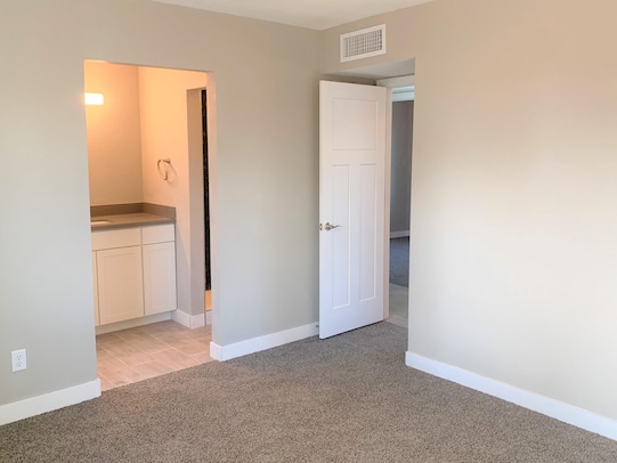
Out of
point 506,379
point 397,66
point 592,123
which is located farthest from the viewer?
point 397,66

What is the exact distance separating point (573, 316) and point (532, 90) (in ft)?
4.24

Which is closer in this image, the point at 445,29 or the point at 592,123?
the point at 592,123

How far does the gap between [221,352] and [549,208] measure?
2.44 meters

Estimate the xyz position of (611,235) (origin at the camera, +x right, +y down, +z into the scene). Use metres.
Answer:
(1.58, 0.02, 2.82)

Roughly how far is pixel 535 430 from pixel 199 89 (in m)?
3.44

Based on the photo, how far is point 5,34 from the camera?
116 inches

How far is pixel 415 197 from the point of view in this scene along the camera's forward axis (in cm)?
376

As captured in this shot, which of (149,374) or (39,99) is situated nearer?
(39,99)

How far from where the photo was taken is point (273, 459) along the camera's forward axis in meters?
2.72

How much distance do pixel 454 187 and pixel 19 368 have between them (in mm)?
2852

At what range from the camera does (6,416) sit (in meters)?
3.11

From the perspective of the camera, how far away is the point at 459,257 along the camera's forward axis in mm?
3546

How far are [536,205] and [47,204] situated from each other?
9.28 ft

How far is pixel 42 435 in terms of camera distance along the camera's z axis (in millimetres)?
2972

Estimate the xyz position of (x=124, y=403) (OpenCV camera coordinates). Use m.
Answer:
(-1.12, 1.05, 3.35)

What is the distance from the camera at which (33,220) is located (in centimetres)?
312

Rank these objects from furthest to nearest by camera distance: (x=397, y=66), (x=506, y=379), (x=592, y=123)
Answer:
(x=397, y=66) → (x=506, y=379) → (x=592, y=123)

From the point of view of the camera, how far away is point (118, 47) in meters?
3.33

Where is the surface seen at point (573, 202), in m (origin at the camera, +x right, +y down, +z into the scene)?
(1.44, -0.16, 2.95)

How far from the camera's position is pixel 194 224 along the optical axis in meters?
4.65

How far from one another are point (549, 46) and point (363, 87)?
1.65 m

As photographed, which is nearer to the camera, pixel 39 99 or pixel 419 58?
pixel 39 99
